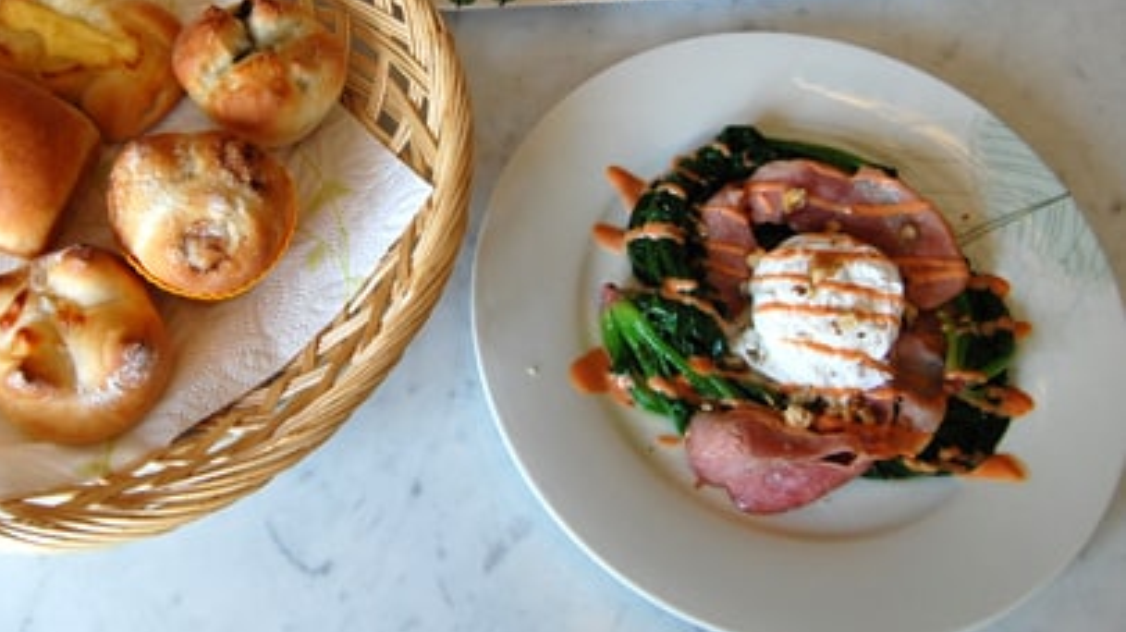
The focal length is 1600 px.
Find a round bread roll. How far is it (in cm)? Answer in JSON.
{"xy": [84, 45], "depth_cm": 69.0}
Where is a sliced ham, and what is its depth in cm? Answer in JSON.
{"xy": [863, 220], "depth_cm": 67.1}
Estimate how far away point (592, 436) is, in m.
0.638
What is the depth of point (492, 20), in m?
0.767
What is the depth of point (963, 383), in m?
0.647
